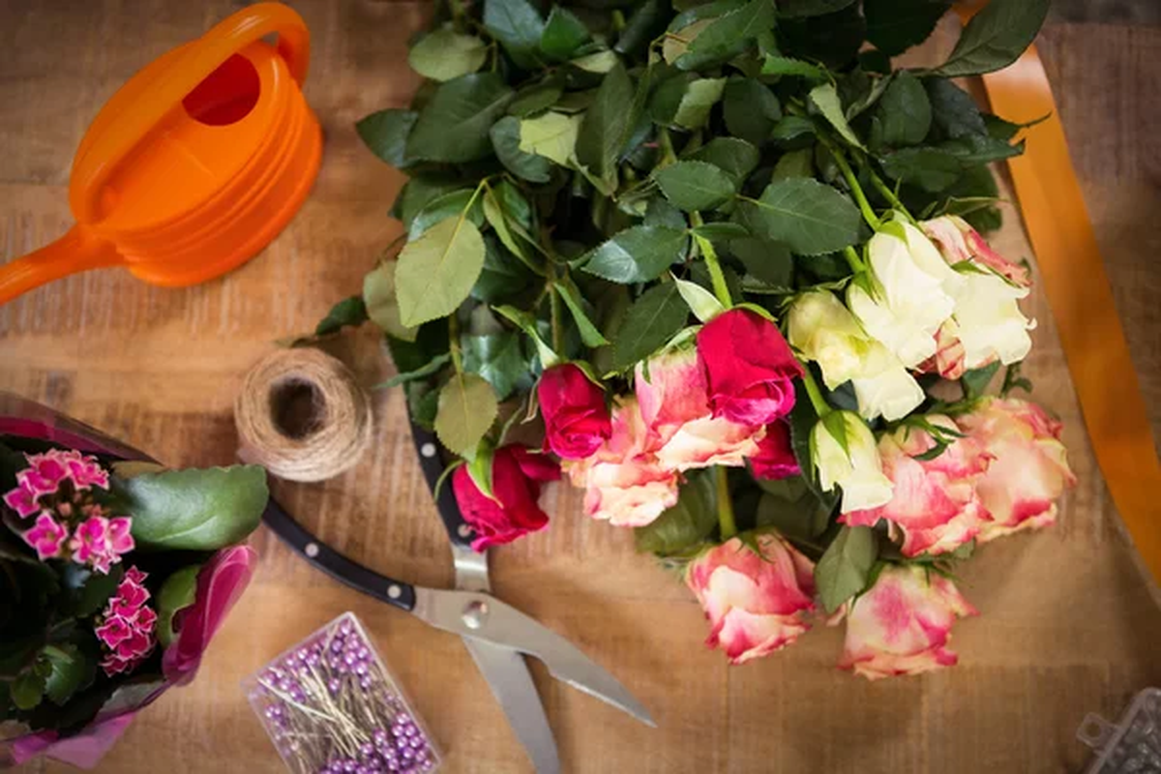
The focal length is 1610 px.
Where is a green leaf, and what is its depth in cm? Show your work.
Location: (196, 507)
Opposite edges: (130, 513), (267, 498)
Size in pixels = √((267 - 130)² + (513 - 498)²) = 138 px
Real size ≈ 4.8 cm
Depth = focal length · real size / size in pixels = 1610 · 4.8 / 138 = 56.0 cm
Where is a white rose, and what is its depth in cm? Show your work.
Location: (850, 463)
Opposite edges: (827, 416), (871, 507)
Size in pixels = √((871 - 827)² + (507 - 416)²) = 101 px
Real size ≈ 3.7 cm
Depth = focal length · real size / size in pixels = 1610 · 3.7 / 101 = 59.0 cm
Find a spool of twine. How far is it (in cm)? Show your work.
Location: (302, 416)
Opposite edges: (238, 393), (370, 442)
Size in pixels = √((370 - 238)² + (442 - 393)²) = 141 px
Real size ≈ 6.1 cm
Depth = focal length · real size / size in pixels = 1610 · 6.1 / 141 = 69.7 cm
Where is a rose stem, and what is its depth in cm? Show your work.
Location: (724, 504)
Opposite edges: (720, 467), (728, 538)
Size in pixels = √((728 - 720)² + (538 - 467)²) = 71 px
Real size ≈ 3.0 cm
Depth = focal length · real size / size in pixels = 1610 · 3.0 / 71 = 68.0 cm
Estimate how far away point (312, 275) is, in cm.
75.1
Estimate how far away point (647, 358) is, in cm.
57.5
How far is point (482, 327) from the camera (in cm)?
67.6
